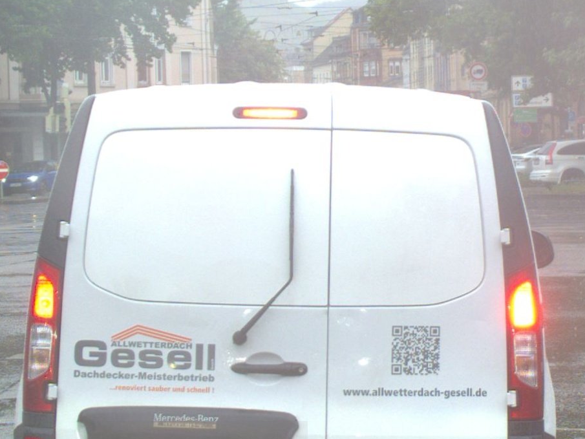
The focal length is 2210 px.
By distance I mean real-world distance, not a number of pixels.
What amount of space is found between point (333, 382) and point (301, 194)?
23.1 inches

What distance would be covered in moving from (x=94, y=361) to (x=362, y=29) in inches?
52.0

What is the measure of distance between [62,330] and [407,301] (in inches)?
42.7

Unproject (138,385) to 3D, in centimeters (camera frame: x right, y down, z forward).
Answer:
(-48, 51, 688)

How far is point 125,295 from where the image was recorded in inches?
273

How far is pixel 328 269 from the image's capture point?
6831 millimetres

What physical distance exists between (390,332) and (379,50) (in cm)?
88

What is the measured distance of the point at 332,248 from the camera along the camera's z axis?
6856mm

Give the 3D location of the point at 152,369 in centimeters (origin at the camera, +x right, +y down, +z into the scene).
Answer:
(-43, 46, 688)

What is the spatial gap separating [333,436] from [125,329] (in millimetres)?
729

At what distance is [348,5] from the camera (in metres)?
6.83

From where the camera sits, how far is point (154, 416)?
6878 millimetres

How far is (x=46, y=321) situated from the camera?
695cm

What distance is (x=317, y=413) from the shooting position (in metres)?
6.85

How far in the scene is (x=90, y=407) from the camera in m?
6.89

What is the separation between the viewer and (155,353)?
6.89 metres

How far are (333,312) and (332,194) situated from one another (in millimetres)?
365

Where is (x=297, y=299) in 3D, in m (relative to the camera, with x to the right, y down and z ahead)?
(0.01, 0.25, 6.84)
